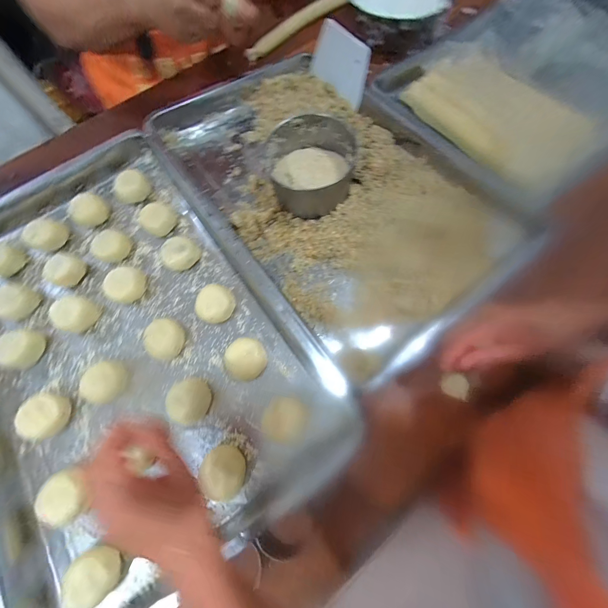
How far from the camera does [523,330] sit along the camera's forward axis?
26.3 centimetres

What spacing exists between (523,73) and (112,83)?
0.905 m

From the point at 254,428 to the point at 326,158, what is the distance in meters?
0.429

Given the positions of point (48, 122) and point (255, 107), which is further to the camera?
point (48, 122)

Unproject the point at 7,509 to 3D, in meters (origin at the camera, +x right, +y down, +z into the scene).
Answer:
(-0.327, 0.227, 0.287)

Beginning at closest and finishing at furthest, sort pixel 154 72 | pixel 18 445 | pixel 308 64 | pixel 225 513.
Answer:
pixel 225 513, pixel 18 445, pixel 308 64, pixel 154 72

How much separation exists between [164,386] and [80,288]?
0.703 ft

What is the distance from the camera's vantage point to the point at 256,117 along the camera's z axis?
0.527 metres

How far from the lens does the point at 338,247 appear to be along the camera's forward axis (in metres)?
0.407

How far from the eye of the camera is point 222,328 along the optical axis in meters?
0.369

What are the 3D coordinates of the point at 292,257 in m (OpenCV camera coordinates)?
(-0.019, -0.076, 0.425)

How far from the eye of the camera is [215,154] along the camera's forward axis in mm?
502

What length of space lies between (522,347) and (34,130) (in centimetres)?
205.5

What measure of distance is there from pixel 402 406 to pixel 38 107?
1.957 metres

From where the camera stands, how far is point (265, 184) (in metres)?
0.445

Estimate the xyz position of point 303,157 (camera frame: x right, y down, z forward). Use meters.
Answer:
(-0.002, -0.247, 0.437)

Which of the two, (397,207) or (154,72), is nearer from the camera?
(397,207)

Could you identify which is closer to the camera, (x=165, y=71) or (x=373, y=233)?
(x=373, y=233)

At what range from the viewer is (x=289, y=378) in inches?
13.20

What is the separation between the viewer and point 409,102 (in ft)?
1.665

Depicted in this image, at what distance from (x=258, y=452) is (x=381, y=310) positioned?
0.251 metres

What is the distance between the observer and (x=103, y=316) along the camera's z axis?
386mm

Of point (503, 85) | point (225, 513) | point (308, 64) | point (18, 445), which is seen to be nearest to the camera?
point (225, 513)
